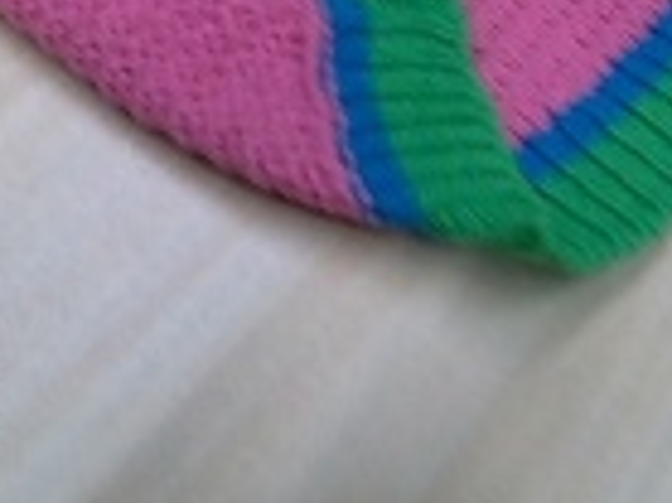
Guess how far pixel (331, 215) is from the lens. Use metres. 0.153
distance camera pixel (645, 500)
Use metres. 0.142
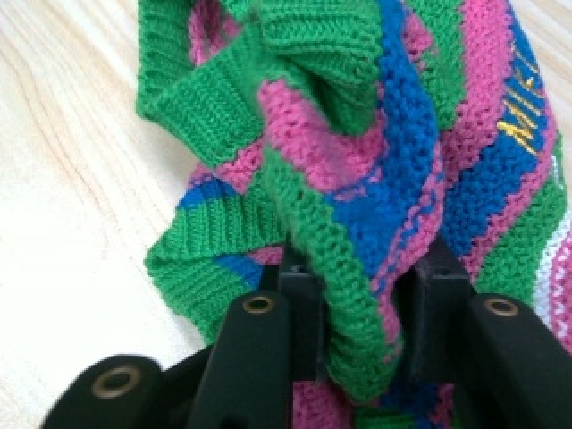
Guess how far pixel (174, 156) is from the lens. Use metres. 0.130
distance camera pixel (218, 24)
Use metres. 0.104
